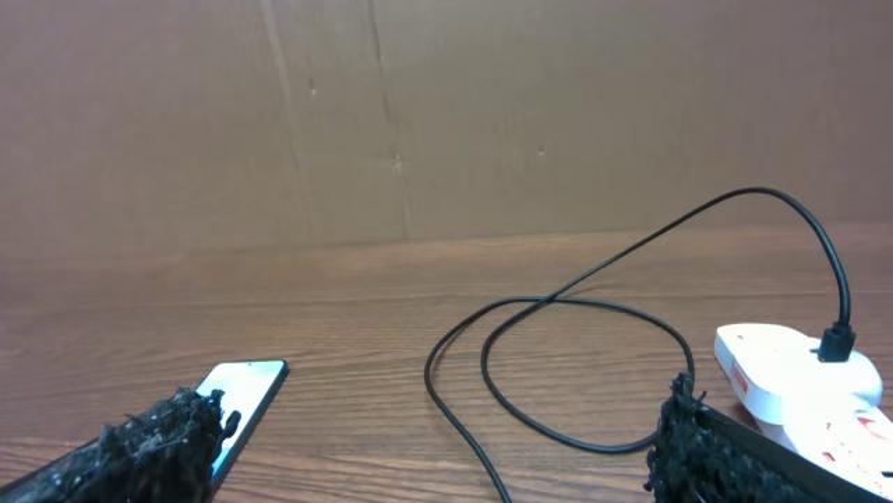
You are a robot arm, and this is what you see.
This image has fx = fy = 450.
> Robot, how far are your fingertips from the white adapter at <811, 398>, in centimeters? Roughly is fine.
My estimate: 27 cm.
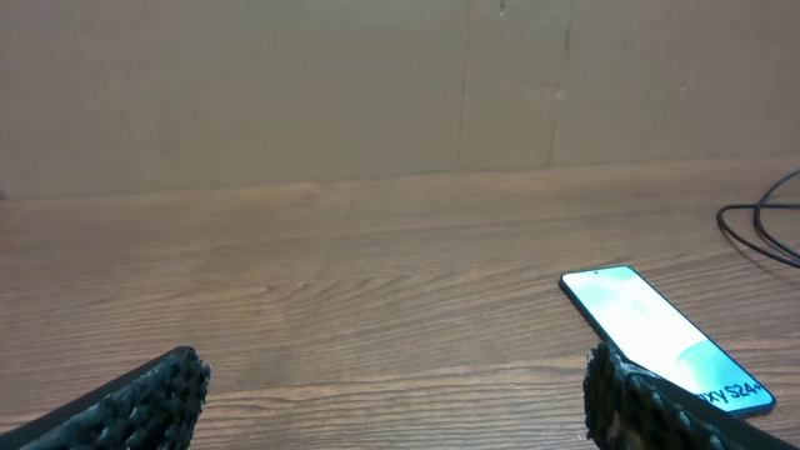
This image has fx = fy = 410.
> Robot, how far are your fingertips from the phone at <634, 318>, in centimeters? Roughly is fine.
My estimate: 31 cm.
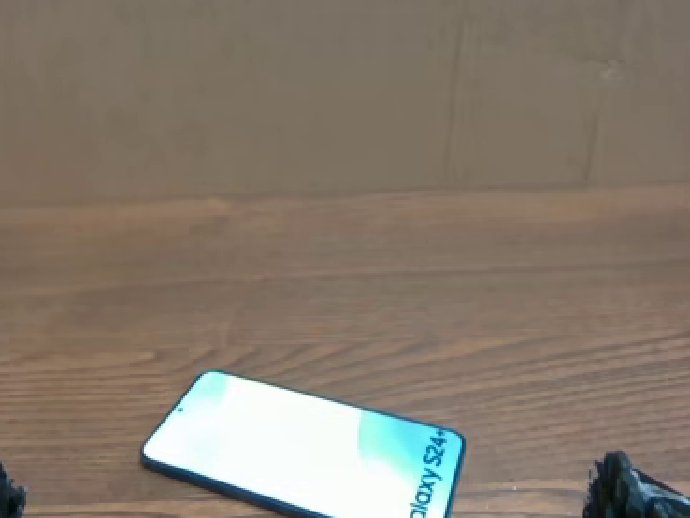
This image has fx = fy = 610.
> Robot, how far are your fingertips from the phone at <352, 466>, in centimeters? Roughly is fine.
My estimate: 21 cm.
